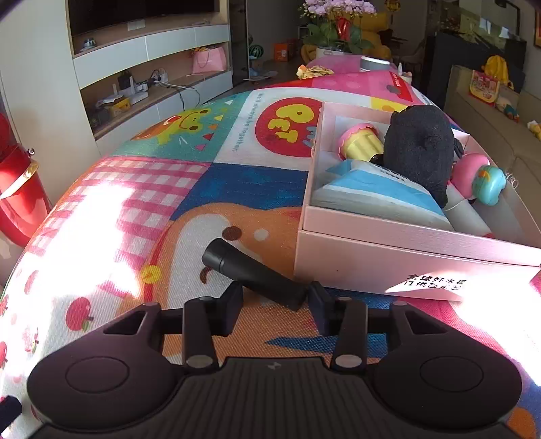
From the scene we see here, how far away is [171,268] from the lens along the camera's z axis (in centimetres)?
18.5

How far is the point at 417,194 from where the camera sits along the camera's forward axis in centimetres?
15.2

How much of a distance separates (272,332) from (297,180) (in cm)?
16.6

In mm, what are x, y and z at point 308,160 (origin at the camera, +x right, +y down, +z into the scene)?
(40, -80, 290)

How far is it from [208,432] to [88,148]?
1.585 m

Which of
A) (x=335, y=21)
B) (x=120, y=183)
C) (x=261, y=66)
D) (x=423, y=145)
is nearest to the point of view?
(x=423, y=145)

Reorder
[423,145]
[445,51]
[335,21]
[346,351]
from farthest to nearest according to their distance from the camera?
[445,51], [335,21], [423,145], [346,351]

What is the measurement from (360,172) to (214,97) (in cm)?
236.3

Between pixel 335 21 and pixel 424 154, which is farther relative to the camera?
pixel 335 21

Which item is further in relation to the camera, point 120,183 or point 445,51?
point 445,51

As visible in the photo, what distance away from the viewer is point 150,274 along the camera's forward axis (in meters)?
0.181

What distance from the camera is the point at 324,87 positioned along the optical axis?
0.364 m

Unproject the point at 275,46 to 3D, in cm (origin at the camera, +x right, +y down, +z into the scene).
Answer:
(1.1, -320.1, 360.6)

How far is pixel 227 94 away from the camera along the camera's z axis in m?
2.179

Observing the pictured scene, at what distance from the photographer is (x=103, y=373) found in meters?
0.043

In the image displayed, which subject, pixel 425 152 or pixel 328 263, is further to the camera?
pixel 425 152

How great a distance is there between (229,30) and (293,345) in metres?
2.761

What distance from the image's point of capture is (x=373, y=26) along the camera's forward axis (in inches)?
66.02

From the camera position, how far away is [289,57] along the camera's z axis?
373.8 cm

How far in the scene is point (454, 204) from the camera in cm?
19.9

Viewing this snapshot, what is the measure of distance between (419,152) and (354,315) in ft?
0.528

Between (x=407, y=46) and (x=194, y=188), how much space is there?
184.20 inches

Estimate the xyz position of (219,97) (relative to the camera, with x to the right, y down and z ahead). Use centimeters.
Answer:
(-51.9, -123.0, 211.5)
